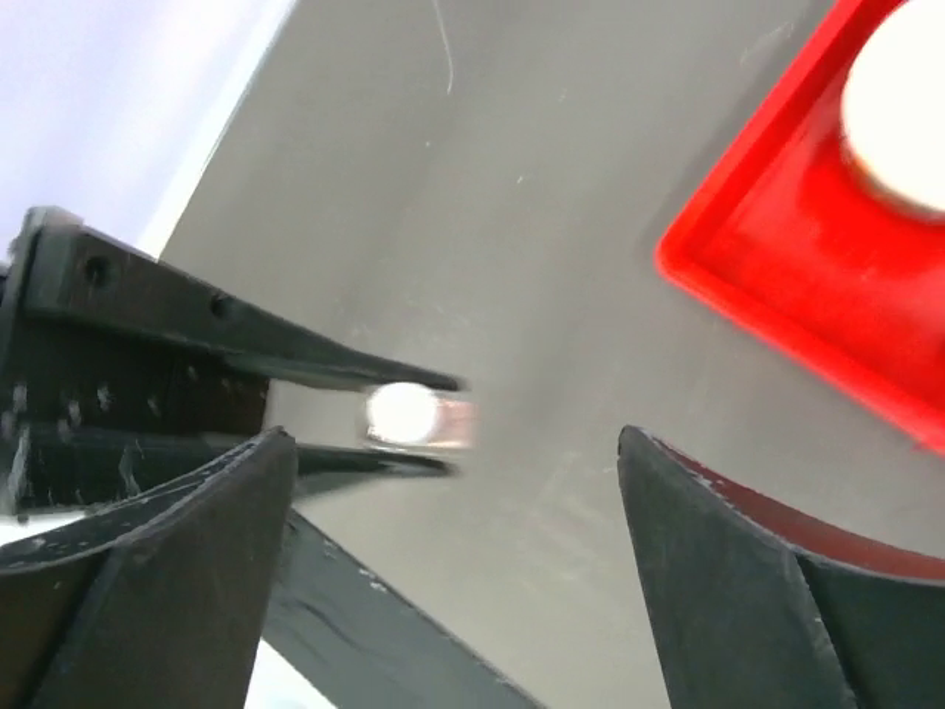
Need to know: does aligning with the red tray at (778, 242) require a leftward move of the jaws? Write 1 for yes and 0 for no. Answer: 0
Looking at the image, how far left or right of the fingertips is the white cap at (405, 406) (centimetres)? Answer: left: 1.7 centimetres
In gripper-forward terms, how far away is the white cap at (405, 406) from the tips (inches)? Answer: 0.9 inches
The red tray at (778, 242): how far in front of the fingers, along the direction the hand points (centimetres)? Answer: 28.1 centimetres
